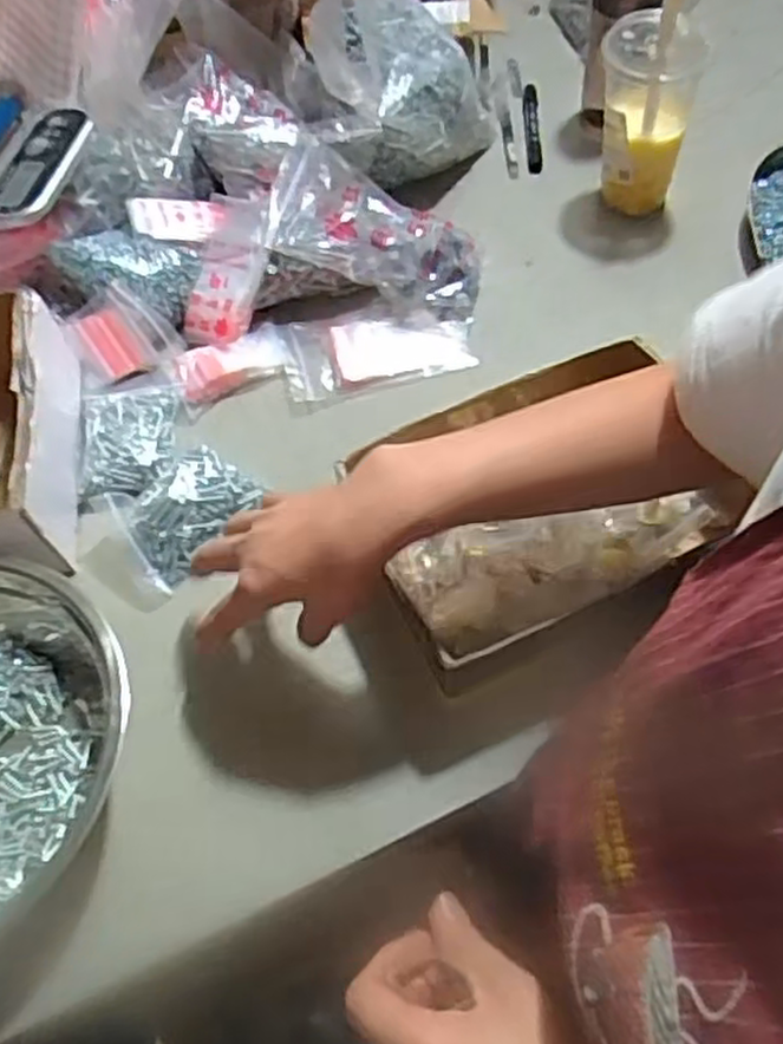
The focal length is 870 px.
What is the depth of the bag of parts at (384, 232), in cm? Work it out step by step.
Opposite edges: (272, 183), (472, 312)
Physical span ~ 21.0 cm
Apparent span = sqrt((472 - 272)**2 + (312 - 183)**2) = 238 px
Depth = focal length * physical span / apparent span = 870 * 21.0 / 238 = 76.8 cm
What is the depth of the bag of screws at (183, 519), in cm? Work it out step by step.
Opposite edges: (146, 571), (244, 473)
Physical span ~ 10.3 cm
Apparent span = sqrt((244 - 146)**2 + (571 - 473)**2) = 139 px
Depth = focal length * physical span / apparent span = 870 * 10.3 / 139 = 64.5 cm
